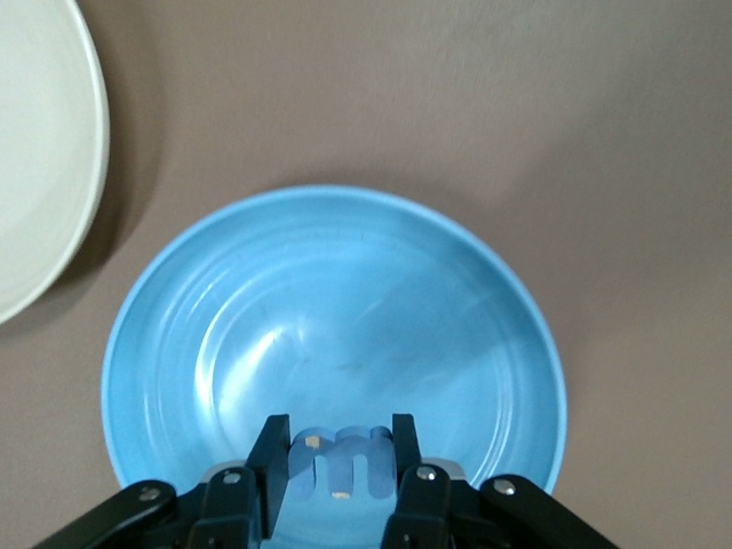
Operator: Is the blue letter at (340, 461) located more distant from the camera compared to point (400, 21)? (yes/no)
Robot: no
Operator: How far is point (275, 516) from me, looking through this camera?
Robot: 13.1 cm
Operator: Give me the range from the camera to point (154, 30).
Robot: 19.2 cm
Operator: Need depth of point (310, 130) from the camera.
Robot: 19.5 cm
